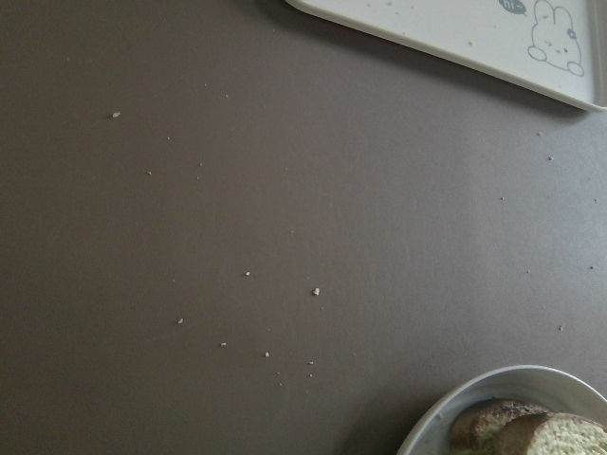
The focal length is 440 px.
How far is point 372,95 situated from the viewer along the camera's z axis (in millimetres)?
289

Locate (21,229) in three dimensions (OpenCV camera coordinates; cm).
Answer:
(-13.2, 0.0, 20.5)

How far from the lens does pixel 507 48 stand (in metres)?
0.338

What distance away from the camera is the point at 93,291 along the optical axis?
0.210 meters

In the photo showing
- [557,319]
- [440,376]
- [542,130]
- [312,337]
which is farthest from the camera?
[542,130]

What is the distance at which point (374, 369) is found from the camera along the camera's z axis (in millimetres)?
250

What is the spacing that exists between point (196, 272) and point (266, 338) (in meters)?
0.050

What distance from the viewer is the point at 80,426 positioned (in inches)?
7.77

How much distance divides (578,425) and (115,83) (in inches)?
12.09

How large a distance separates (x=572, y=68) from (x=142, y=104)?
1.105 feet

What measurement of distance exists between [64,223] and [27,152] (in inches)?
1.54

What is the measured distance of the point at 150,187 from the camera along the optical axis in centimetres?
22.9

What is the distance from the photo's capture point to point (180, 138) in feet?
0.786

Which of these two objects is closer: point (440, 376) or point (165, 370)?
point (165, 370)

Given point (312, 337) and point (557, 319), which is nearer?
point (312, 337)

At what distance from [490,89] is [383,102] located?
0.095 meters

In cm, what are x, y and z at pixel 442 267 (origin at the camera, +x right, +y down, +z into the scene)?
(8.8, 2.4, 28.0)

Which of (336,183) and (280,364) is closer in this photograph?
(280,364)

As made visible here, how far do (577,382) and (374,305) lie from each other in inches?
5.10

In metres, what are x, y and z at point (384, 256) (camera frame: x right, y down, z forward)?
(0.049, 0.016, 0.267)

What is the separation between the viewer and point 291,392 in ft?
0.760

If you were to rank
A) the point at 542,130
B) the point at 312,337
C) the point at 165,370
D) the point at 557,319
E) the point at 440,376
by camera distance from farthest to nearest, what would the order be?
the point at 542,130 → the point at 557,319 → the point at 440,376 → the point at 312,337 → the point at 165,370

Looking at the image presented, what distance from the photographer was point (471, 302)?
0.923 ft
